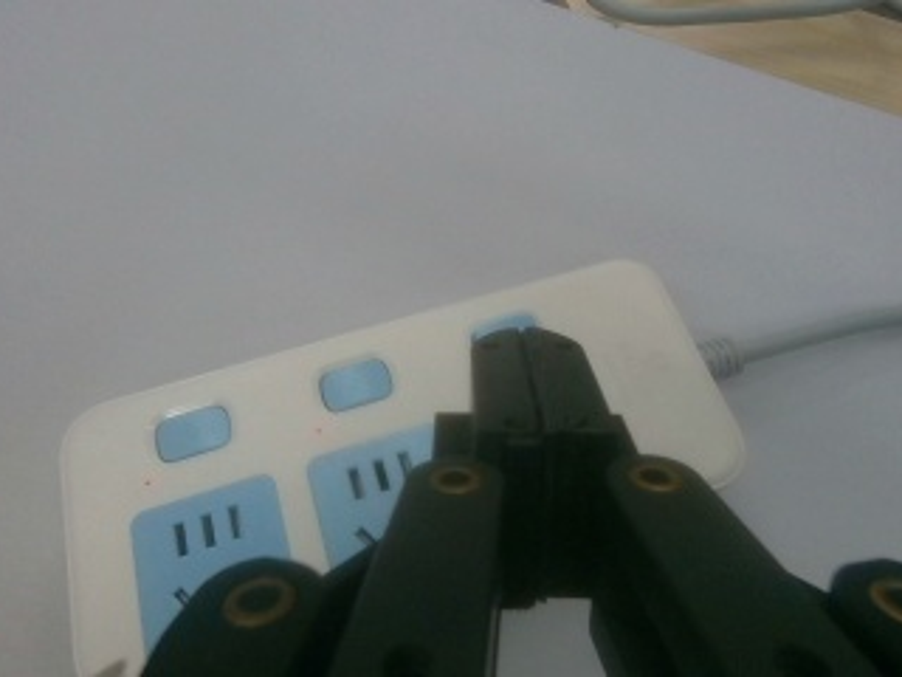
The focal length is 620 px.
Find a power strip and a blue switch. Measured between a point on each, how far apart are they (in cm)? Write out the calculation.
Power strip: pixel (241, 464), depth ≈ 15.1 cm
Blue switch: pixel (356, 385), depth ≈ 16.2 cm
Offset across the image ≈ 3.3 cm
Depth offset = 16.2 - 15.1 = 1.1 cm
Straight-line distance = sqrt(offset across the image^2 + depth offset^2) = sqrt(3.3^2 + 1.1^2) = 3.5 cm
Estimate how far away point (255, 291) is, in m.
0.206
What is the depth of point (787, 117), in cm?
25.5
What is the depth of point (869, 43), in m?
0.315
